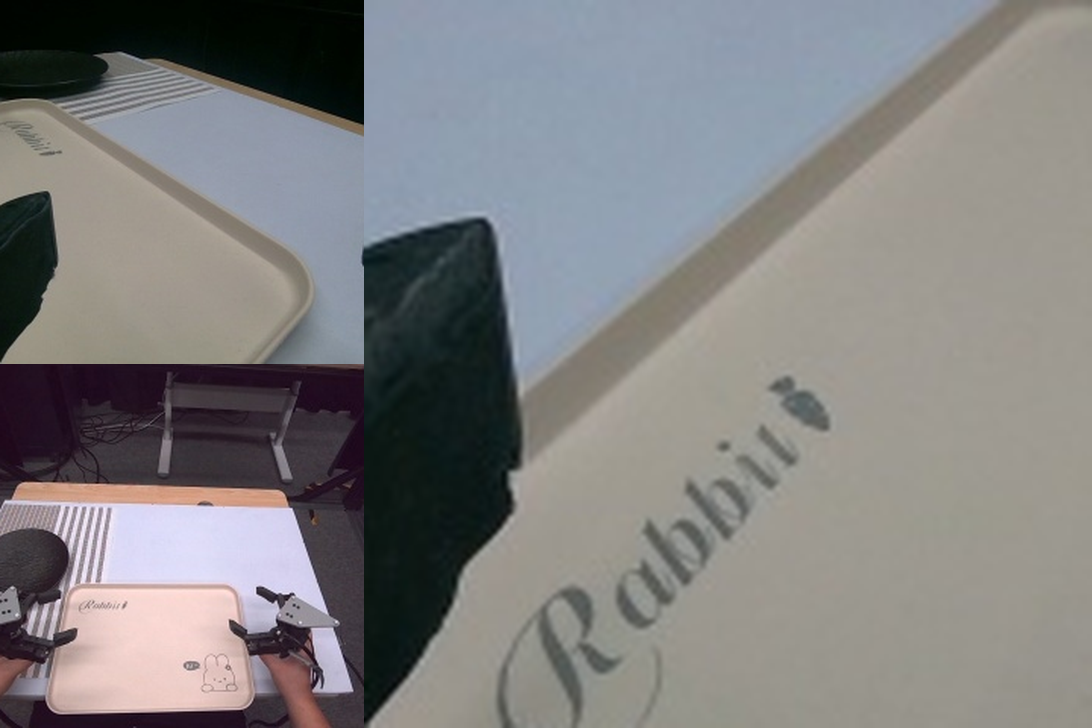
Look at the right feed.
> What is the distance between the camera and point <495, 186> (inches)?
13.5 in
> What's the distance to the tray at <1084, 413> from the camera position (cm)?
24.4 cm
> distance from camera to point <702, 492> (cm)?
23.5 cm
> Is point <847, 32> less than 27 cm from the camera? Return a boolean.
false
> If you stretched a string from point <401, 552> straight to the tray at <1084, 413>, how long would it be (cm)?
19.5 cm
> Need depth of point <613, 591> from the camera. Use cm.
21.8 cm
